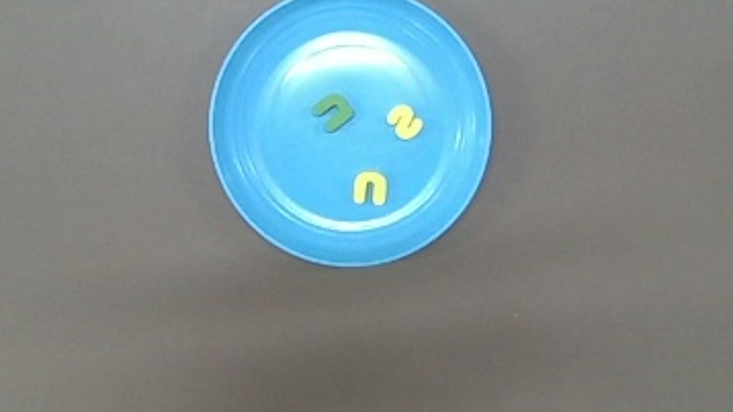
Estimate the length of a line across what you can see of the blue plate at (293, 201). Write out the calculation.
Real size ~ 19.8 cm
Opposite edges: (209, 127), (492, 127)
Size in the image = 492 - 209 = 283 px
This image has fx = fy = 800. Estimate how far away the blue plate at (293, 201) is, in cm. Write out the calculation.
Depth = focal length * real size / size in the image = 800 * 19.8 / 283 = 56.0 cm
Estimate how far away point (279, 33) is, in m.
0.559
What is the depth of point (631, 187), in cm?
58.4
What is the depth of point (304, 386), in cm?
60.6
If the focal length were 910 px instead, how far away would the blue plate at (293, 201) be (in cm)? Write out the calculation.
Depth = focal length * real size / size in the image = 910 * 19.8 / 283 = 63.7 cm
